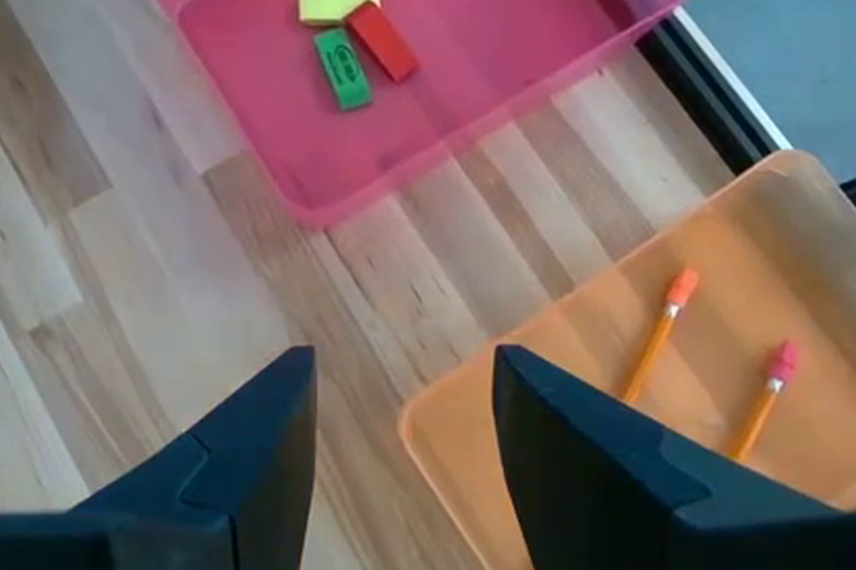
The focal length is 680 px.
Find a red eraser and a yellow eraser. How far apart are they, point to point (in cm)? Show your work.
Red eraser: at (372, 27), depth ≈ 40.1 cm
Yellow eraser: at (326, 5), depth ≈ 40.7 cm
Gap in the image plane ≈ 3.2 cm
Depth gap = 40.7 - 40.1 = 0.6 cm
Distance = sqrt(gap in the image plane^2 + depth gap^2) = sqrt(3.2^2 + 0.6^2) = 3.3 cm
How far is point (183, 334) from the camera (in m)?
0.367
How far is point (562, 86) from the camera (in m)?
0.396
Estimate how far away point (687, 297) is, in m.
0.378
